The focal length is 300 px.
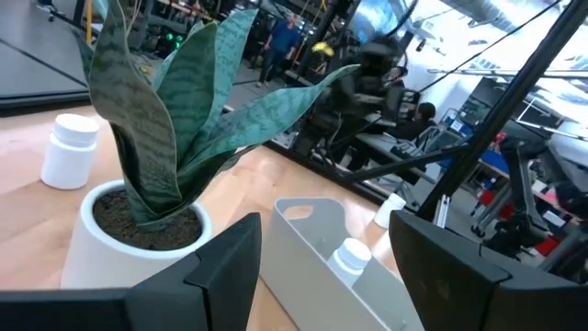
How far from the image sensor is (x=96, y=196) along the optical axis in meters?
0.22

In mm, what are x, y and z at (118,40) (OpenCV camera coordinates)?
(-75, -54, 125)

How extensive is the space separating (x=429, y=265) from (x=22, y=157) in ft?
1.37

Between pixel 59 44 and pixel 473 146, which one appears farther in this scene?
pixel 59 44

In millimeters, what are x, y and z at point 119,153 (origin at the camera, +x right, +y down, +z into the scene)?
(-109, -10, 182)

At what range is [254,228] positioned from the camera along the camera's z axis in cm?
9.2

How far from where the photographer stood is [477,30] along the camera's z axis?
13.406ft

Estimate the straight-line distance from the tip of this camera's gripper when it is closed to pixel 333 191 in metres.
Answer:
0.61

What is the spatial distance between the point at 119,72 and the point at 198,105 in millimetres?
56

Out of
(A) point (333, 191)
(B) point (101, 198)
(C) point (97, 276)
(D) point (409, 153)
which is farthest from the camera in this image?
(D) point (409, 153)

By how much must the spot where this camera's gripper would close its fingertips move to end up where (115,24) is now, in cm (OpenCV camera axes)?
(-8.5, -7.9, 1.2)

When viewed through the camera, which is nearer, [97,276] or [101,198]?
[97,276]

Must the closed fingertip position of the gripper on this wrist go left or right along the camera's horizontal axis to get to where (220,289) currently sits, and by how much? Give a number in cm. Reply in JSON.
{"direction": "left", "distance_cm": 2.7}

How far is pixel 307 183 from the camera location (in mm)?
676

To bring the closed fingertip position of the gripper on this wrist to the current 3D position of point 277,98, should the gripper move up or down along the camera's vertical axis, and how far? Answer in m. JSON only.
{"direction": "up", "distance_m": 0.069}

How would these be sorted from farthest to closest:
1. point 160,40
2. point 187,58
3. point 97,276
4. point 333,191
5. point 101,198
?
1. point 160,40
2. point 333,191
3. point 101,198
4. point 97,276
5. point 187,58

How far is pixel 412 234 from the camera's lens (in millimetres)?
89

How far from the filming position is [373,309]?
379 millimetres

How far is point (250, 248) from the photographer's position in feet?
0.29

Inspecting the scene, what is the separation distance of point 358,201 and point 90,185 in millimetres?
557

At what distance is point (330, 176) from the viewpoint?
0.77 metres

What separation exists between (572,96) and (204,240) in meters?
5.08

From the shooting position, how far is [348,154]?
1.28 meters

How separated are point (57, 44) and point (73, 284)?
3.98 metres

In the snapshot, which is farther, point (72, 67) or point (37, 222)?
point (72, 67)

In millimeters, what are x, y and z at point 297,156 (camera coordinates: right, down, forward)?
(2, -30, 759)
